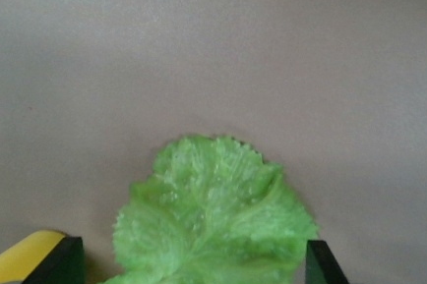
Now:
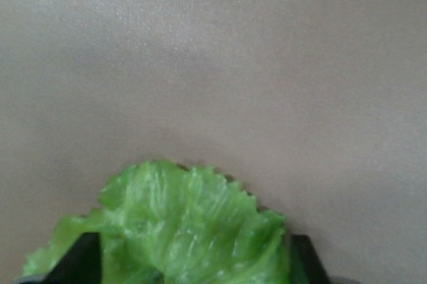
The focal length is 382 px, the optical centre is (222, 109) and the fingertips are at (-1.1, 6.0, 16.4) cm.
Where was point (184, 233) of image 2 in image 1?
[216, 181]
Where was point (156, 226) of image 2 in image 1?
[198, 178]
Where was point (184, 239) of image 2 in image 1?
[216, 184]
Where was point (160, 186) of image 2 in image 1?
[198, 152]
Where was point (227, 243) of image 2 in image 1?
[245, 185]
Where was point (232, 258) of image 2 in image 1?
[249, 195]
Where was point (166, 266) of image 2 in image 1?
[206, 204]
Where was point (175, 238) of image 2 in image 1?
[210, 184]
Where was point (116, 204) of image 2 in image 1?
[165, 170]
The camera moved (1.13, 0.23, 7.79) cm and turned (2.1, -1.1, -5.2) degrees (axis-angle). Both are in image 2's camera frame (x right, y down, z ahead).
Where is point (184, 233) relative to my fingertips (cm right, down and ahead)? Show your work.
In image 1: (216, 181)
Lens distortion: small
With the camera's turn undone = (216, 181) rotated by (-2.1, 1.1, 5.2) degrees = (216, 195)
Parallax in y = 195 − 233 = -38 px
Pixels from centre = 195 − 109 = 86 px
Depth = (focal length × move down − pixels from centre × move ahead) ÷ parallax = (382 × 0.23 − 86 × 7.79) ÷ (-38) = (87.86 − 669.94) ÷ (-38) = -582.08 ÷ (-38) = 15.3 cm
Right of the camera = (x − centre x) × depth ÷ focal length = (184 − 222) × 15.3 ÷ 382 = -1.5 cm
Down from the camera = (y − centre y) × depth ÷ focal length = (233 − 109) × 15.3 ÷ 382 = 5.0 cm
From the fingertips = (right, down, depth) − fingertips = (-1.5, 5.0, 15.3) − (-1.1, 6.0, 16.4) = (-0.4, -1.0, -1.1) cm
If I closed now, would that point be between the fingertips? maybe
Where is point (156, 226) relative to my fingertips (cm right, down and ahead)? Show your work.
In image 1: (198, 178)
Lens distortion: small
With the camera's turn undone = (198, 178) rotated by (-2.1, 1.1, 5.2) degrees = (198, 190)
Parallax in x = 198 − 156 = 42 px
Pixels from centre = 198 − 222 = -24 px
Depth = (focal length × move right − pixels from centre × move ahead) ÷ parallax = (382 × 1.13 − (-24) × 7.79) ÷ 42 = (431.66 − (-186.96)) ÷ 42 = 618.62 ÷ 42 = 14.7 cm
Right of the camera = (x − centre x) × depth ÷ focal length = (156 − 222) × 14.7 ÷ 382 = -2.5 cm
Down from the camera = (y − centre y) × depth ÷ focal length = (226 − 109) × 14.7 ÷ 382 = 4.5 cm
From the fingertips = (right, down, depth) − fingertips = (-2.5, 4.5, 14.7) − (-1.1, 6.0, 16.4) = (-1.4, -1.5, -1.7) cm
If I closed now, would that point be between the fingertips? maybe
